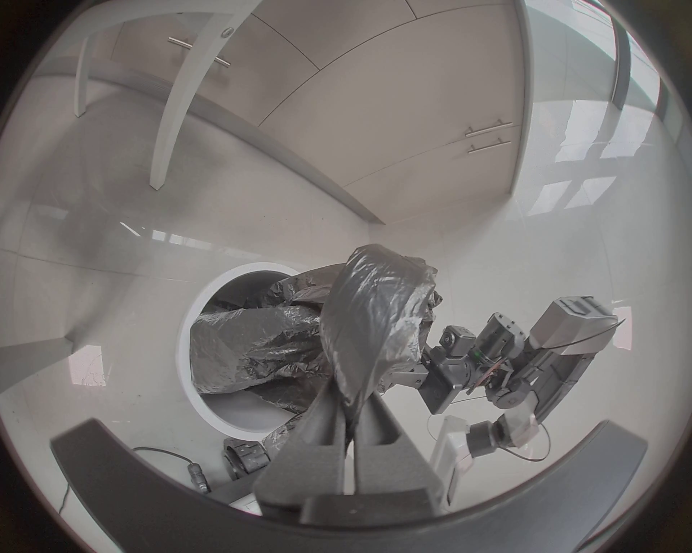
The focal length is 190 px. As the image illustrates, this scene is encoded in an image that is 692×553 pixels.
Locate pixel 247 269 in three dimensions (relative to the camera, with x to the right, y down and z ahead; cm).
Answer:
(-11.7, -0.9, 20.5)

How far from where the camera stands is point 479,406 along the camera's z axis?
23.53 inches

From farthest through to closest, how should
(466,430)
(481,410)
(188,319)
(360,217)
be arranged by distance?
(360,217)
(481,410)
(466,430)
(188,319)

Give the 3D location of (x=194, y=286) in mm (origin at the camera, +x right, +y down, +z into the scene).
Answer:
(-332, 21, 338)

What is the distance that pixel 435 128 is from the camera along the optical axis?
1.341 ft

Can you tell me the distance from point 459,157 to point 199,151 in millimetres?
788

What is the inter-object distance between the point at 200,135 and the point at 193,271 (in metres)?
0.38

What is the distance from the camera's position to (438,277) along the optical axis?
83.0cm

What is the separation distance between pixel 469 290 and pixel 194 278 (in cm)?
96.7

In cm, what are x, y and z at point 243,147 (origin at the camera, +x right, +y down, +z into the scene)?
(-32.3, -40.8, 46.7)

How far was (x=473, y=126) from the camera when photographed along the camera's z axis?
37.6cm

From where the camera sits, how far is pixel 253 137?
468 mm

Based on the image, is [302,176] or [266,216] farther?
[302,176]

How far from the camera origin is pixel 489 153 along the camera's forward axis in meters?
0.46

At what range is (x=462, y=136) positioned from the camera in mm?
419

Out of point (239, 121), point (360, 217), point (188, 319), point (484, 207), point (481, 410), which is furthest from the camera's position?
point (360, 217)

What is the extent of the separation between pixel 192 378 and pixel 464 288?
91.9 centimetres

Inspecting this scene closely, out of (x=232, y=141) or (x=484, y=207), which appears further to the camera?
(x=484, y=207)

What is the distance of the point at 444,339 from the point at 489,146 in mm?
628

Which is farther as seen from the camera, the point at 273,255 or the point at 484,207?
the point at 484,207

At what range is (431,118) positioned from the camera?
14.92 inches

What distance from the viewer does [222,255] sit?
0.40m

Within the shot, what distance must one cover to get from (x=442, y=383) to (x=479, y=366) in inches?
3.23
